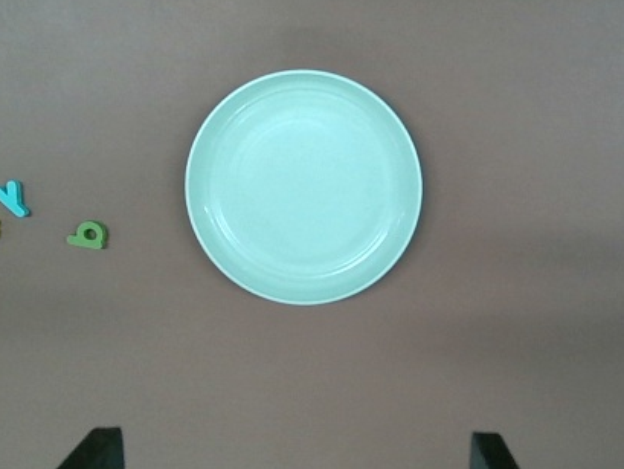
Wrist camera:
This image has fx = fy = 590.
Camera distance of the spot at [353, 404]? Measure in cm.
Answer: Around 56.3 centimetres.
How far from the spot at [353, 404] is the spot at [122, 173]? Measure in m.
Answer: Around 0.301 metres.
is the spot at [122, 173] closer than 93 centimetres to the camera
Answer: Yes.
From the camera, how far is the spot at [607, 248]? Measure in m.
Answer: Around 0.515 metres.
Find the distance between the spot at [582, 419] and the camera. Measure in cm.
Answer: Around 55.0 centimetres.
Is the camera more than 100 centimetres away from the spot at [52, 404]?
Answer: No.
